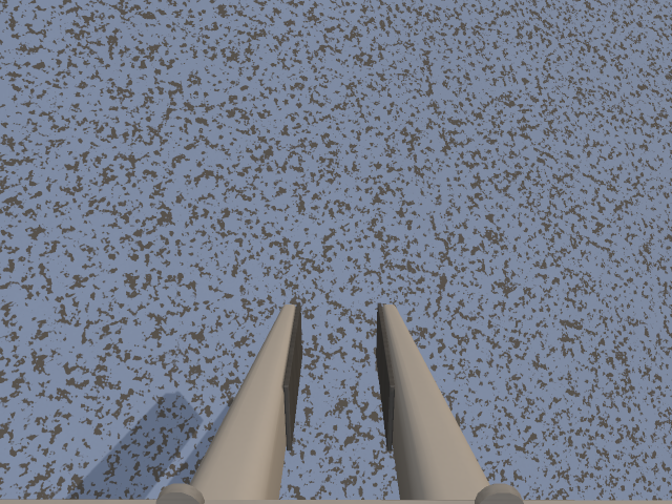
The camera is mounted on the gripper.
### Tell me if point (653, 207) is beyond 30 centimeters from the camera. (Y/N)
N

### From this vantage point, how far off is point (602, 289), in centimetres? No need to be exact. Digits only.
19

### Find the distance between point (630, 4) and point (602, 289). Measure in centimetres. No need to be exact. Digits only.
13

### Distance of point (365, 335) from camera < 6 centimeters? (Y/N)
N

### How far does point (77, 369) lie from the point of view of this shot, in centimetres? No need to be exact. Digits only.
14

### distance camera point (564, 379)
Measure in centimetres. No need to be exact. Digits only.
17

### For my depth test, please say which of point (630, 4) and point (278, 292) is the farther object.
point (630, 4)

